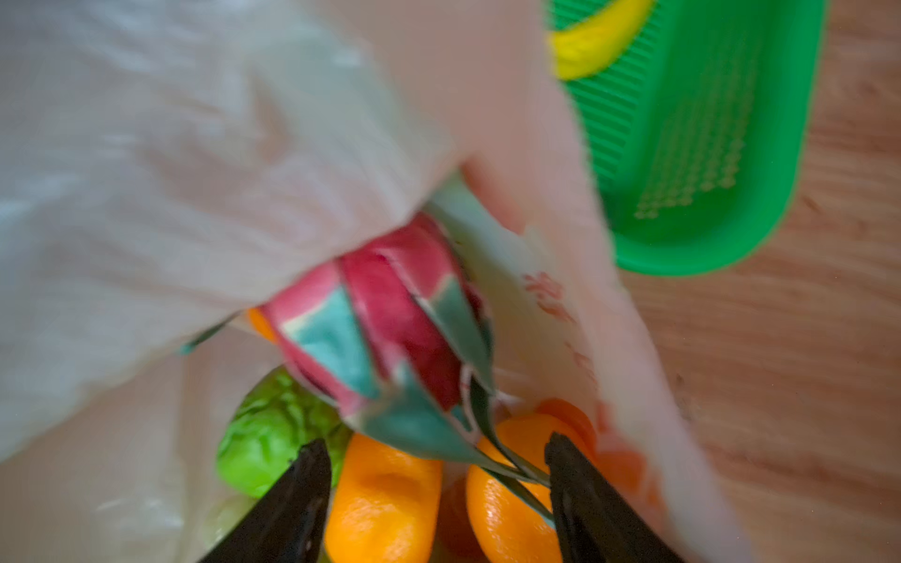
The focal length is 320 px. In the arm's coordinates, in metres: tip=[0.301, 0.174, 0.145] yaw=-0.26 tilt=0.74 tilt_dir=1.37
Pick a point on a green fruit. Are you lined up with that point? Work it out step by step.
Green fruit: pixel (283, 417)
Going straight down, the gripper lands at: (439, 439)
Gap right in the image ≈ -0.081 m
Gap up in the image ≈ 0.001 m
Image right, in the arm's axes = (cos(yaw), sin(yaw)) = (cos(-0.26), sin(-0.26)) = (0.966, -0.257)
Image up, in the arm's axes = (-sin(yaw), cos(yaw)) = (0.257, 0.966)
Move = gap right × image right + gap up × image up = -0.081 × (0.966, -0.257) + 0.001 × (0.257, 0.966) = (-0.078, 0.022) m
New position = tip + move = (0.301, 0.174) + (-0.078, 0.022) = (0.223, 0.196) m
Distance to move = √((-0.078)² + 0.022²) = 0.081 m
Lined up (within 0.02 m)? 0.081 ≥ 0.02, so no
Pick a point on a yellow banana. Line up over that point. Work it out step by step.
Yellow banana: pixel (589, 43)
Going straight down, the gripper lands at: (439, 439)
Gap right in the image ≈ 0.114 m
Gap up in the image ≈ 0.247 m
Image right, in the arm's axes = (cos(yaw), sin(yaw)) = (cos(-0.26), sin(-0.26)) = (0.966, -0.257)
Image up, in the arm's axes = (-sin(yaw), cos(yaw)) = (0.257, 0.966)
Move = gap right × image right + gap up × image up = 0.114 × (0.966, -0.257) + 0.247 × (0.257, 0.966) = (0.174, 0.209) m
New position = tip + move = (0.301, 0.174) + (0.174, 0.209) = (0.475, 0.383) m
Distance to move = √(0.174² + 0.209²) = 0.272 m
Lined up to begin with (within 0.02 m)? 0.272 ≥ 0.02, so no
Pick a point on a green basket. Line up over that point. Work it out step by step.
Green basket: pixel (692, 114)
Going straight down, the gripper lands at: (439, 439)
Gap right in the image ≈ 0.170 m
Gap up in the image ≈ 0.177 m
Image right, in the arm's axes = (cos(yaw), sin(yaw)) = (cos(-0.26), sin(-0.26)) = (0.966, -0.257)
Image up, in the arm's axes = (-sin(yaw), cos(yaw)) = (0.257, 0.966)
Move = gap right × image right + gap up × image up = 0.170 × (0.966, -0.257) + 0.177 × (0.257, 0.966) = (0.210, 0.127) m
New position = tip + move = (0.301, 0.174) + (0.210, 0.127) = (0.511, 0.301) m
Distance to move = √(0.210² + 0.127²) = 0.245 m
Lined up to begin with (within 0.02 m)? 0.245 ≥ 0.02, so no
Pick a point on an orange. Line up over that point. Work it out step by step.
Orange: pixel (383, 517)
Going straight down, the gripper lands at: (439, 439)
Gap right in the image ≈ -0.028 m
Gap up in the image ≈ -0.036 m
Image right, in the arm's axes = (cos(yaw), sin(yaw)) = (cos(-0.26), sin(-0.26)) = (0.966, -0.257)
Image up, in the arm's axes = (-sin(yaw), cos(yaw)) = (0.257, 0.966)
Move = gap right × image right + gap up × image up = -0.028 × (0.966, -0.257) + (-0.036) × (0.257, 0.966) = (-0.036, -0.028) m
New position = tip + move = (0.301, 0.174) + (-0.036, -0.028) = (0.265, 0.146) m
Distance to move = √((-0.036)² + (-0.028)²) = 0.046 m
Lined up to begin with (within 0.02 m)? 0.046 ≥ 0.02, so no
